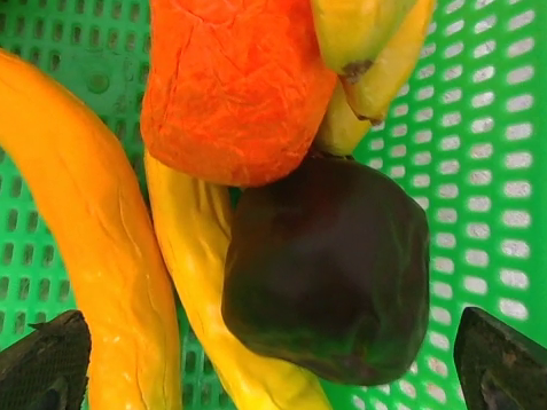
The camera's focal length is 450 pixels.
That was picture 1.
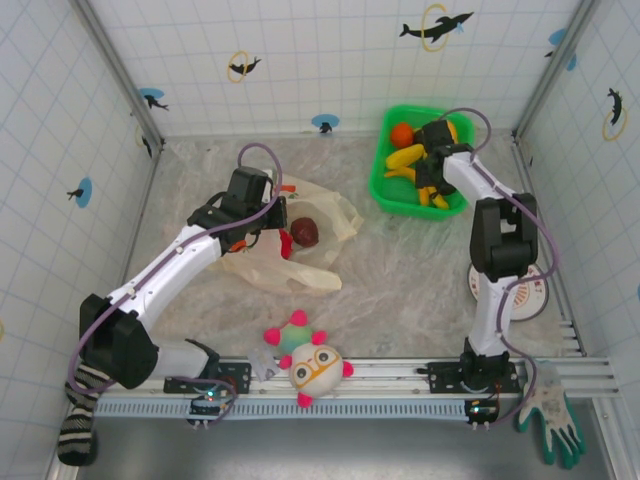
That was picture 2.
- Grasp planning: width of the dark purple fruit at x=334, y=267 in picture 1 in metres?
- roughly 0.052 metres
